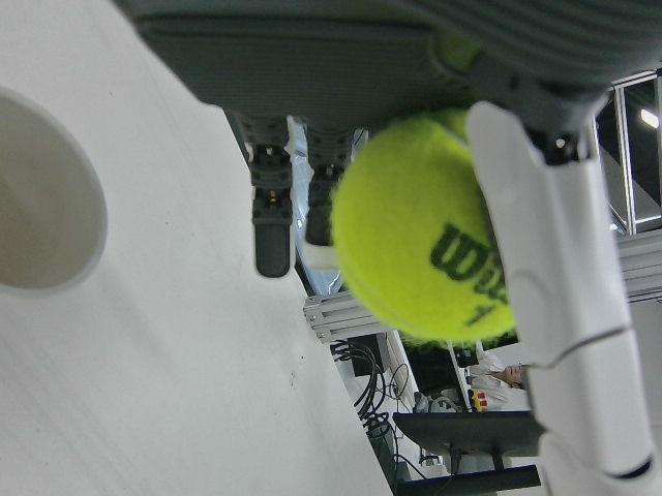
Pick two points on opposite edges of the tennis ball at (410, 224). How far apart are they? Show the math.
Actual span ≈ 4.9 cm
Edges: (388, 126), (437, 343)
Apparent span = sqrt((437 - 388)^2 + (343 - 126)^2) = 222 px
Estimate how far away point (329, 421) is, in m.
0.671
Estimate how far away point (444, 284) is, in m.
0.098
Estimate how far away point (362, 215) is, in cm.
10.3
